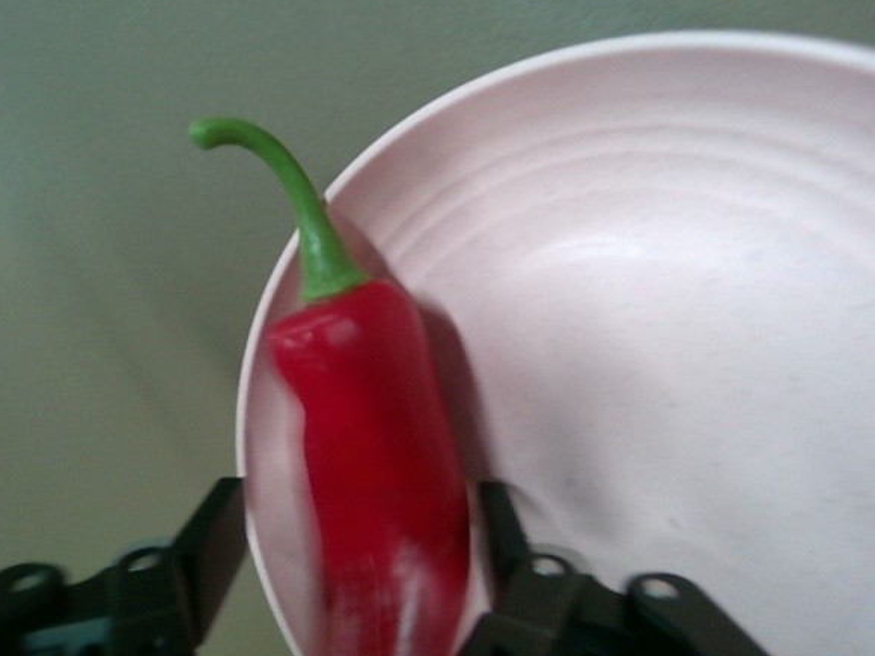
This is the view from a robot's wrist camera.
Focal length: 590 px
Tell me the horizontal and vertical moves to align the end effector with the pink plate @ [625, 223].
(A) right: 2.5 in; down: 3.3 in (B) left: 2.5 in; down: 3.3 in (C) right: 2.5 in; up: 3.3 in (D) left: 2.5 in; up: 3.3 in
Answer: (C) right: 2.5 in; up: 3.3 in
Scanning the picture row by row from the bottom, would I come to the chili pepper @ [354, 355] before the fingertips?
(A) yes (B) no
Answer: (B) no
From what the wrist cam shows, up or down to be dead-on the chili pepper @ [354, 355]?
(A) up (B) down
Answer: (A) up
